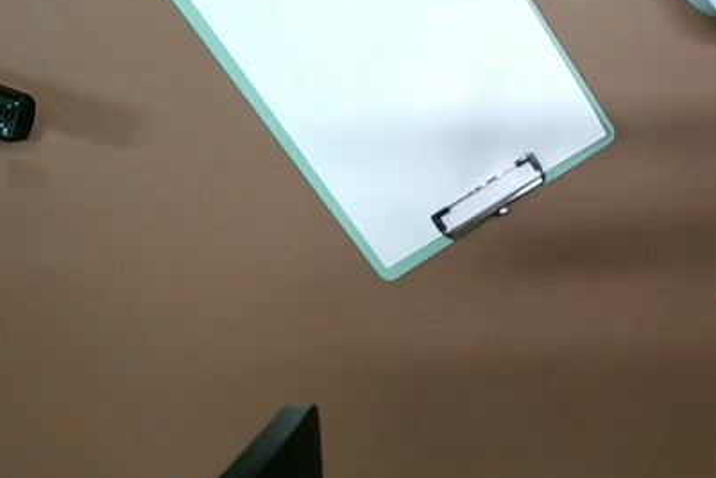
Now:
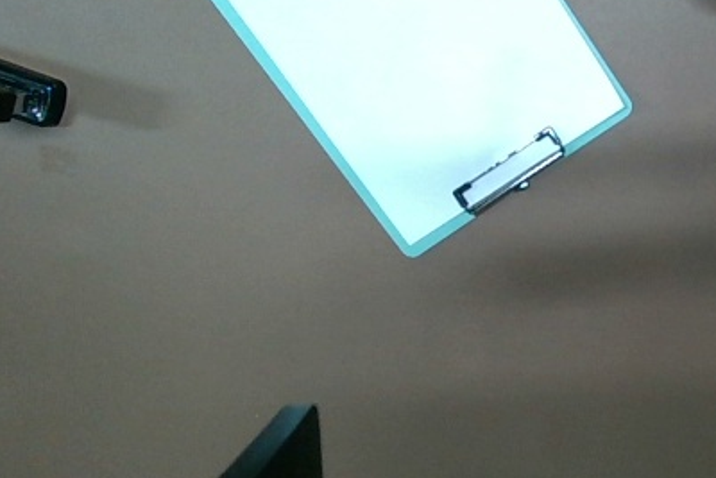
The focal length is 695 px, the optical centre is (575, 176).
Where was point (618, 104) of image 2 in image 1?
[600, 132]
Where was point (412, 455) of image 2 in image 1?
[387, 476]
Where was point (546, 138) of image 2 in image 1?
[527, 164]
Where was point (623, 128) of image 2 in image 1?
[606, 153]
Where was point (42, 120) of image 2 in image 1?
[9, 135]
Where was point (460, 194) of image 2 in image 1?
[439, 218]
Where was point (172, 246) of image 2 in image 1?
[145, 264]
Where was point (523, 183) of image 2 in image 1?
[503, 209]
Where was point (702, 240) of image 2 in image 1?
[683, 269]
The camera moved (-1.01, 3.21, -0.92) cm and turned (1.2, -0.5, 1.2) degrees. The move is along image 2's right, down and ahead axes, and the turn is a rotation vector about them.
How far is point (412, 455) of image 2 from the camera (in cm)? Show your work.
In image 1: (387, 476)
Lens distortion: small
With the camera's turn undone = (387, 476) rotated by (-1.2, 0.5, -1.2) degrees = (398, 497)
Shift in y = 497 - 455 = 42 px
Pixels from centre = 497 - 176 = 321 px
Depth = (focal length * move down - pixels from centre * move ahead) / shift = (695 * 3.21 - 321 * (-0.92)) / 42 = (2230.95 - (-295.32)) / 42 = 2526.27 / 42 = 60.1 cm
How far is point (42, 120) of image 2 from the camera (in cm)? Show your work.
In image 1: (9, 135)
Lens distortion: too large to triangulate
Estimated depth ≈ 53.2 cm
